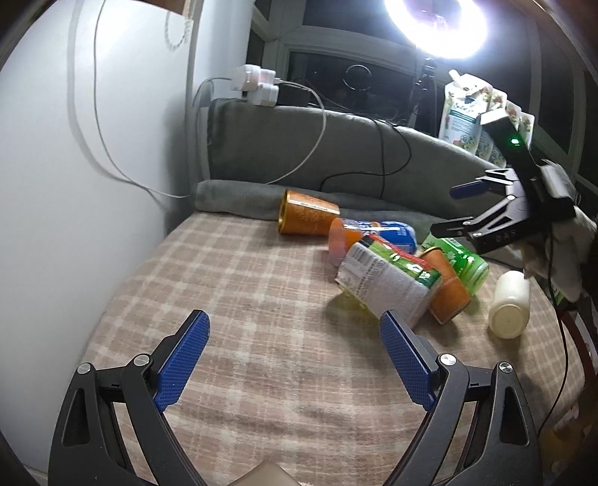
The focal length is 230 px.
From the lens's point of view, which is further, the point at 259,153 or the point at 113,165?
the point at 259,153

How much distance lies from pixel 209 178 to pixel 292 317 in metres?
0.336

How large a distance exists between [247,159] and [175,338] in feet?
1.252

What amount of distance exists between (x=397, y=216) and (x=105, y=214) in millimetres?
471

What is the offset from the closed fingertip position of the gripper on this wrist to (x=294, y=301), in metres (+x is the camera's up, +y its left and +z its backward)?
(-0.024, 0.000, -0.127)

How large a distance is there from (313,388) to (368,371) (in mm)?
57

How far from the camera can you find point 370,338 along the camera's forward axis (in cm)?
22.4

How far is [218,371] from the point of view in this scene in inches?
6.85

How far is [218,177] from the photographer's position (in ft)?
1.403

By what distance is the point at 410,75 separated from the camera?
801mm

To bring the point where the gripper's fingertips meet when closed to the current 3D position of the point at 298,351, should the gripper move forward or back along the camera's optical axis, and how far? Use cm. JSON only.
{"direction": "forward", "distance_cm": 7.3}

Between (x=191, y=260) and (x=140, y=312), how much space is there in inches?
4.11

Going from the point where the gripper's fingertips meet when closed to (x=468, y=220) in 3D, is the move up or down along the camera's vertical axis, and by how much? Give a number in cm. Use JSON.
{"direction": "up", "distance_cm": 6.2}

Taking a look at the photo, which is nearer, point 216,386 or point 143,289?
point 216,386

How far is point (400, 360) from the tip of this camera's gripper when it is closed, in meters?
0.067

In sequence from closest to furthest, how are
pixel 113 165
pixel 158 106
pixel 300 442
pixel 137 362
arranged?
pixel 137 362 < pixel 300 442 < pixel 113 165 < pixel 158 106

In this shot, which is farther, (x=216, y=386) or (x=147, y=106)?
(x=147, y=106)

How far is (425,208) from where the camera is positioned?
41.1 cm

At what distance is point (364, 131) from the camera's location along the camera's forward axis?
0.350 m

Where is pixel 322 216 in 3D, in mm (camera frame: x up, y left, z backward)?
(49, -41, -339)

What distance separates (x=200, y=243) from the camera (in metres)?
0.323

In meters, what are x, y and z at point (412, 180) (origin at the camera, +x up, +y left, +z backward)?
(0.130, -0.223, -0.384)

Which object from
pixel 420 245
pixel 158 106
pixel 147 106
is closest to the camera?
pixel 147 106

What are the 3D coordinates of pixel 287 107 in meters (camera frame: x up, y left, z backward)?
(0.245, 0.013, -0.345)

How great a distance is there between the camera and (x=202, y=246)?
0.319 metres

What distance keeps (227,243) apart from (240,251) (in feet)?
0.093

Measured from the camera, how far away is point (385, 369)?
0.632 ft
